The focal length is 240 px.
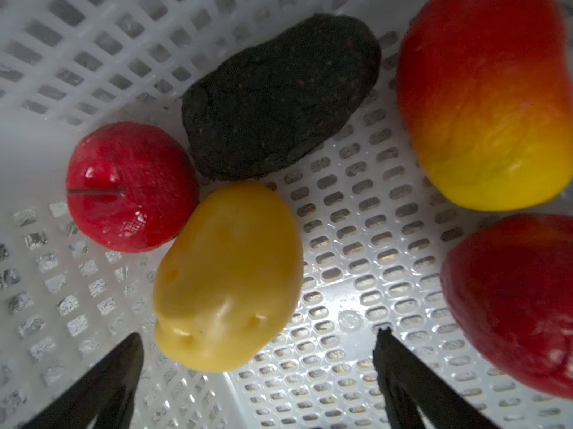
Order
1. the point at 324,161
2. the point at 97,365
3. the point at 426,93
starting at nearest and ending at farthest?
the point at 97,365 → the point at 426,93 → the point at 324,161

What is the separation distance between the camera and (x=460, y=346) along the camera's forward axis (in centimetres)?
14.8

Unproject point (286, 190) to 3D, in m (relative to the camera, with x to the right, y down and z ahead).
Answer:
(-0.001, -0.013, 0.139)

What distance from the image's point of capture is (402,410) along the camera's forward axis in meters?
0.087

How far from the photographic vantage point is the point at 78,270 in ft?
0.357

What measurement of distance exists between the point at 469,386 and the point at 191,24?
21.7 centimetres

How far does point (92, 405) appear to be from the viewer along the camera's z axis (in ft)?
0.197

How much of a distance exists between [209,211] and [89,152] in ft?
0.181

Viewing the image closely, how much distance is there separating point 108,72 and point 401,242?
0.505ft

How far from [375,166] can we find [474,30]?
0.061 metres

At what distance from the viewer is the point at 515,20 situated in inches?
3.03

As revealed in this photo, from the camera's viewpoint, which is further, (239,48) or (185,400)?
(185,400)

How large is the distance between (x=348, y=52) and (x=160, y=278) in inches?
4.61

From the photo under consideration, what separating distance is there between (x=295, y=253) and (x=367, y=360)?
95 mm

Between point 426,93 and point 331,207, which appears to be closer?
point 426,93

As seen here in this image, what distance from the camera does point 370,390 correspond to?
16.0cm

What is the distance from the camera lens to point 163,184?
0.325 feet

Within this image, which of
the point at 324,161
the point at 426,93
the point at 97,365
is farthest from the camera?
the point at 324,161

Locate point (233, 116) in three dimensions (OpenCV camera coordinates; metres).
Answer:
(-0.020, -0.034, 0.087)

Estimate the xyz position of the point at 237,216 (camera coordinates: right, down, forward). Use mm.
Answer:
(-21, 1, 101)

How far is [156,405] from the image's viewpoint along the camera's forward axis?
126mm

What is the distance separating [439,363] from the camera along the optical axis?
150 millimetres

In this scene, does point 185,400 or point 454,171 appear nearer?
point 454,171
